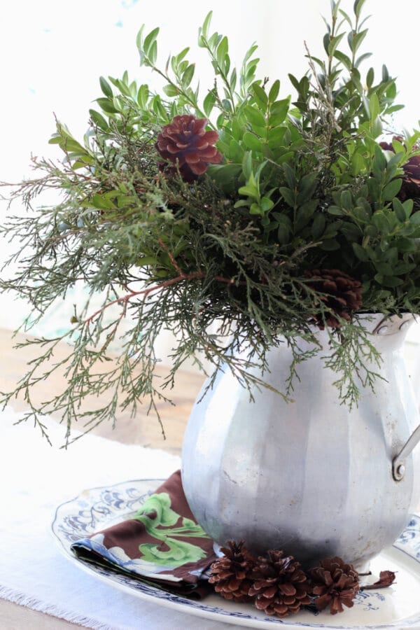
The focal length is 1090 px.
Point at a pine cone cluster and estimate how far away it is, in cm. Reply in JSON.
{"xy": [287, 581], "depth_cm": 84.2}
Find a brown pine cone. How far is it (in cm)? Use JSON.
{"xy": [279, 584], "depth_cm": 84.0}
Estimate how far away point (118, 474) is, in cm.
118.7
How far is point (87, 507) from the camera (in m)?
1.037
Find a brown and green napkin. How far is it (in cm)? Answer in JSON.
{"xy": [155, 543], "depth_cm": 96.5}
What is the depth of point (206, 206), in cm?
78.3
